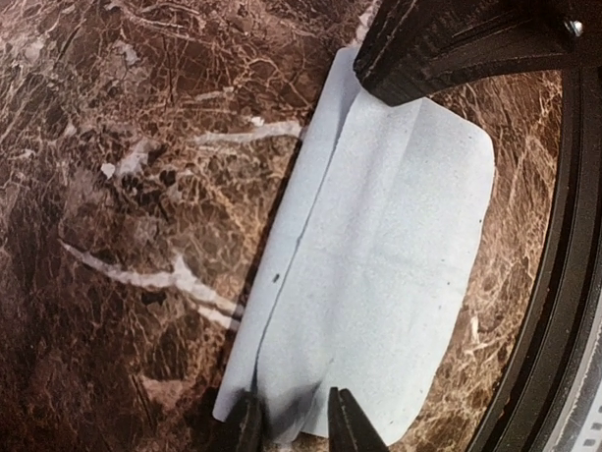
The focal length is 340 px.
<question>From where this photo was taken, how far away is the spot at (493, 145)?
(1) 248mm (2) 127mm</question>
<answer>2</answer>
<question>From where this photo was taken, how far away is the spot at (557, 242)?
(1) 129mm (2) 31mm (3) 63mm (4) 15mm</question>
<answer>1</answer>
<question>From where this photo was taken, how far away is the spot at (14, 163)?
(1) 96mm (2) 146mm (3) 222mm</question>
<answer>1</answer>
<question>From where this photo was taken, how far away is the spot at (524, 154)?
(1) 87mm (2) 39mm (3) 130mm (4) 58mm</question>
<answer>3</answer>
